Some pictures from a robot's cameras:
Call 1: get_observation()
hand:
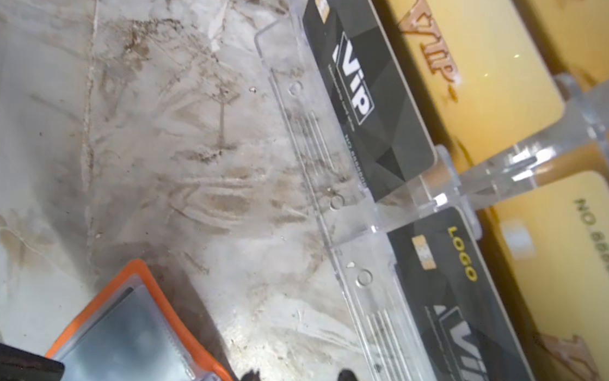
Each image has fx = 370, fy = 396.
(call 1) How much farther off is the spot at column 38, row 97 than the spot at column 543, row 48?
About 154 millimeters.
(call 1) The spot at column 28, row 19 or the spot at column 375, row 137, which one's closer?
The nearer one is the spot at column 375, row 137.
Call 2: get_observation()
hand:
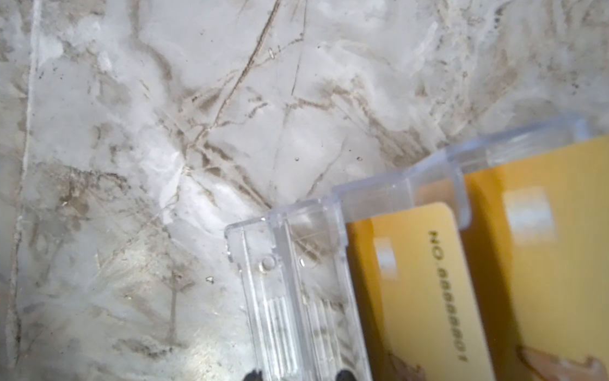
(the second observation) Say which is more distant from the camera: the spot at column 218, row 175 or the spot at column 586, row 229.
That's the spot at column 218, row 175.
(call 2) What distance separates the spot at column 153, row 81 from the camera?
Roughly 189 millimeters.
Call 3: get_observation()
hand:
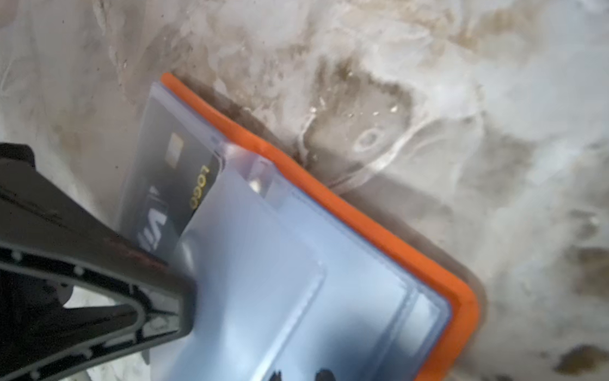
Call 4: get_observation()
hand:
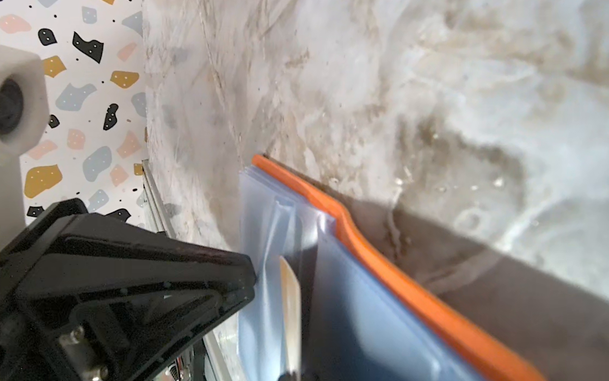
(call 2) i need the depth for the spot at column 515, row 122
Its depth is about 156 millimeters.
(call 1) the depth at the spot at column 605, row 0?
Around 79 millimeters.
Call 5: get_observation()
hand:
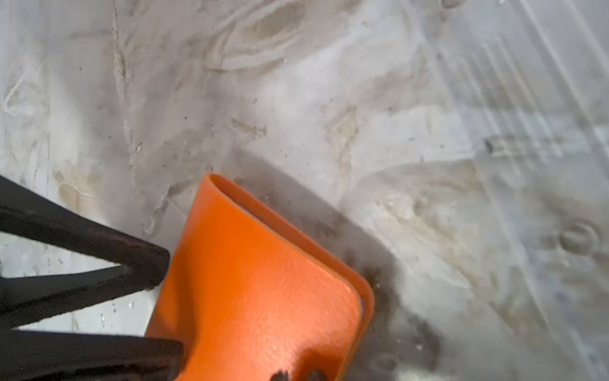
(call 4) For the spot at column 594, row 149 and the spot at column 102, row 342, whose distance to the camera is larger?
The spot at column 102, row 342, I'd say.
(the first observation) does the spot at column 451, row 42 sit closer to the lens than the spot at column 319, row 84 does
Yes.
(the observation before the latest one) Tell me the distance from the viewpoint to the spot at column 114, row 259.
Close to 141 millimeters.
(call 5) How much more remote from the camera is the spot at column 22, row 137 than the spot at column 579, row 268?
Looks like 178 millimeters.
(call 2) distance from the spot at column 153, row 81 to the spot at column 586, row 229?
Best guess: 189 millimeters.
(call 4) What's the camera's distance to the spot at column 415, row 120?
Close to 87 millimeters.
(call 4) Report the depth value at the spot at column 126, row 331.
I'd estimate 159 millimeters.
